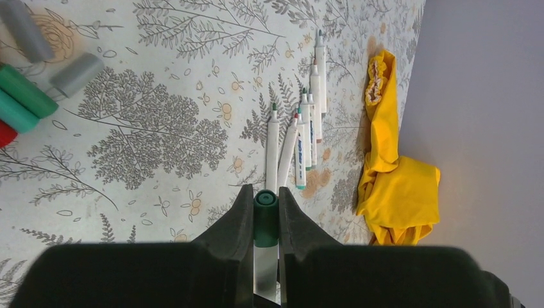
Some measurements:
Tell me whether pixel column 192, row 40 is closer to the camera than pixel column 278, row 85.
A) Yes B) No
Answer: A
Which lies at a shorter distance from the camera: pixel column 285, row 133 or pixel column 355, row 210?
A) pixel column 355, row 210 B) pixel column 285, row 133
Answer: B
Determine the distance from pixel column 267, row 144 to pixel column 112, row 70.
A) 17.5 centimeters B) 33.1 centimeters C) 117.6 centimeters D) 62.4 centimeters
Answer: A
